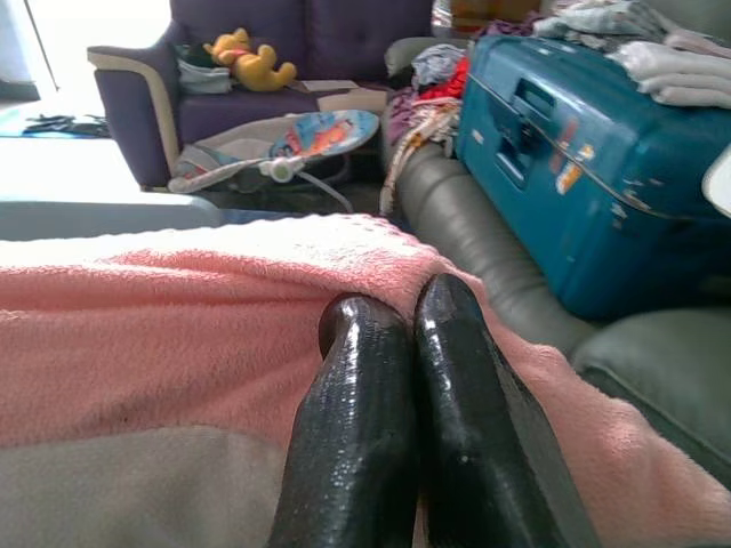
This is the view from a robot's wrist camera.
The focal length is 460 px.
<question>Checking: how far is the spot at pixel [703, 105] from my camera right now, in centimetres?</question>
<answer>53.4cm</answer>
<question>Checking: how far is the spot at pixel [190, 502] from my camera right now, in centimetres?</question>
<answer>9.2cm</answer>
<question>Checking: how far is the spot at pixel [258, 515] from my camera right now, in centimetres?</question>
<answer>9.0cm</answer>
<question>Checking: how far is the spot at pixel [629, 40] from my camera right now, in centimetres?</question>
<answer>77.1cm</answer>
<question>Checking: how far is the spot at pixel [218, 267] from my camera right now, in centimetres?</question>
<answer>10.7cm</answer>
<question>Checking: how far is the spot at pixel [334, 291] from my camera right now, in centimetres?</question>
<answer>9.6cm</answer>
